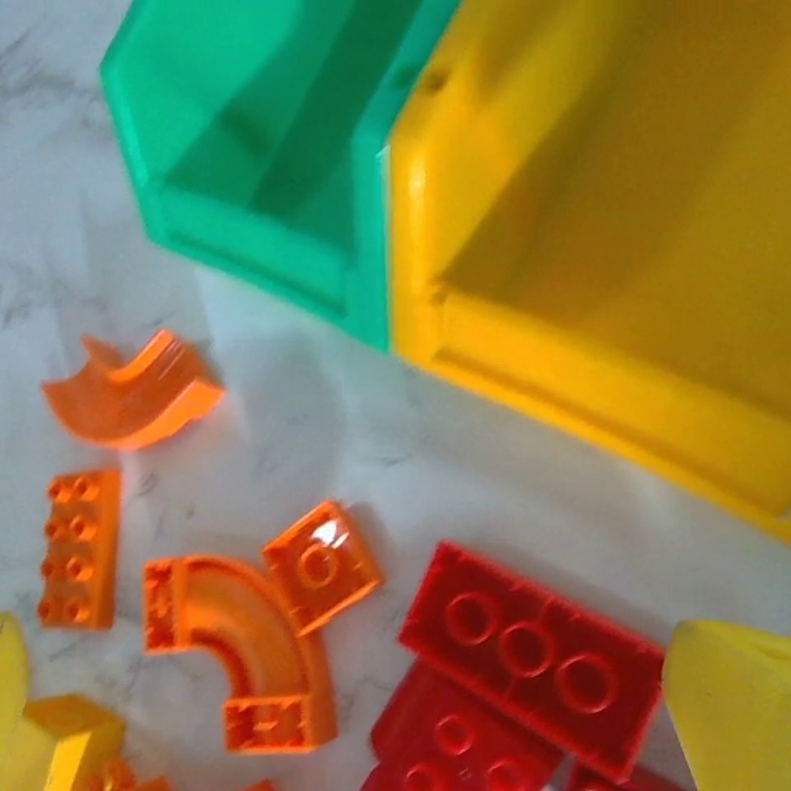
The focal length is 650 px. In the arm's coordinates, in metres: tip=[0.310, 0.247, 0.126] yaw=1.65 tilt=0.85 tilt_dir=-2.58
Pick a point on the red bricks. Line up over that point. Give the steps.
Red bricks: at (523, 648)
Going straight down, the gripper lands at: (510, 627)
Error right in the picture ~ 0.003 m
Error up in the picture ~ -0.005 m
Picture right, in the arm's axes = (cos(yaw), sin(yaw)) = (cos(1.65), sin(1.65)) = (-0.079, 0.997)
Picture up, in the arm's axes = (-sin(yaw), cos(yaw)) = (-0.997, -0.079)
Move = error right * picture right + error up * picture up = 0.003 * (-0.079, 0.997) + (-0.005) * (-0.997, -0.079) = (0.005, 0.003) m
New position = tip + move = (0.310, 0.247) + (0.005, 0.003) = (0.315, 0.250) m
Distance to move = sqrt(0.005**2 + 0.003**2) = 0.006 m
Lined up to begin with (within 0.02 m)? 0.006 < 0.02, so yes
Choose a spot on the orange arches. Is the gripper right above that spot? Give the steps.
Orange arches: at (236, 651)
Going straight down, the gripper lands at: (510, 627)
Error right in the picture ~ -0.095 m
Error up in the picture ~ -0.011 m
Picture right, in the arm's axes = (cos(yaw), sin(yaw)) = (cos(1.65), sin(1.65)) = (-0.079, 0.997)
Picture up, in the arm's axes = (-sin(yaw), cos(yaw)) = (-0.997, -0.079)
Move = error right * picture right + error up * picture up = -0.095 * (-0.079, 0.997) + (-0.011) * (-0.997, -0.079) = (0.018, -0.094) m
New position = tip + move = (0.310, 0.247) + (0.018, -0.094) = (0.328, 0.153) m
Distance to move = sqrt(0.018**2 + (-0.094)**2) = 0.096 m
Lined up (within 0.02 m)? 0.096 >= 0.02, so no
